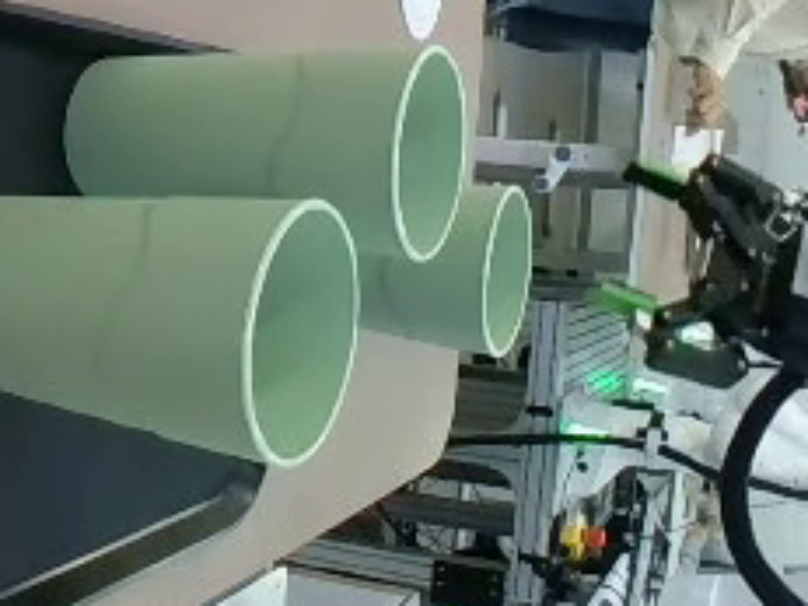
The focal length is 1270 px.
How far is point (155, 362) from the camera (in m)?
0.379
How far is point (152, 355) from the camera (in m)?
0.379
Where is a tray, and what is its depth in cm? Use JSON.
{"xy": [1, 509], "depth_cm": 52.3}
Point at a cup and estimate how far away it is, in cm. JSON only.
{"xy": [173, 317], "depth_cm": 37.5}
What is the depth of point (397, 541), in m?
2.877
